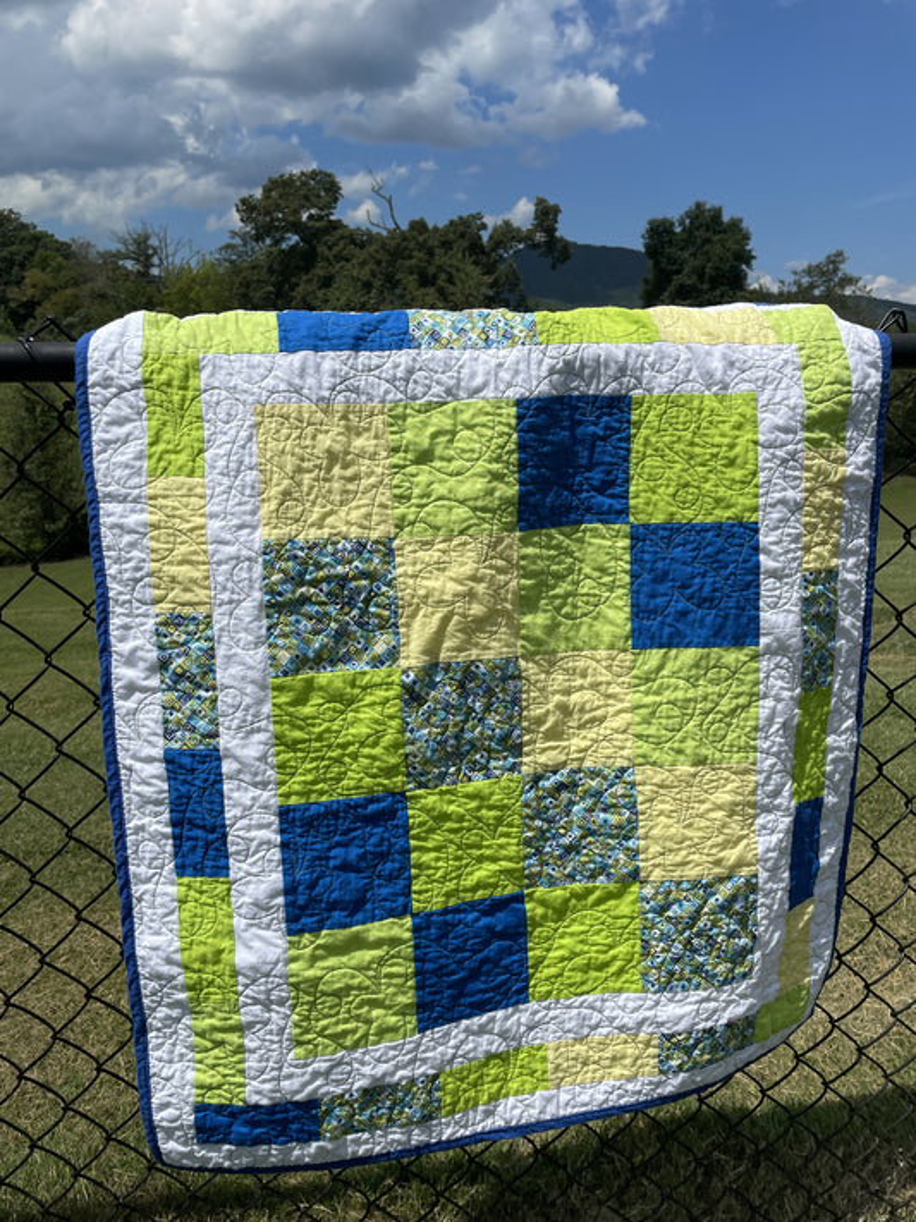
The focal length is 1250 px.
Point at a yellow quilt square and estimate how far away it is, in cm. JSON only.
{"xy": [323, 471], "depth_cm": 111.6}
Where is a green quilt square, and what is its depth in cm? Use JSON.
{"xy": [337, 734], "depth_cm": 114.8}
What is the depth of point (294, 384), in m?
1.105
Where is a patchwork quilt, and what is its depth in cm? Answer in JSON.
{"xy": [470, 705], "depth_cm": 117.7}
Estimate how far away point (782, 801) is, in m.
1.251
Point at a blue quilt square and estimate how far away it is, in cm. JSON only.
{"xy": [346, 861], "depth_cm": 116.8}
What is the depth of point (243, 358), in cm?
110.0
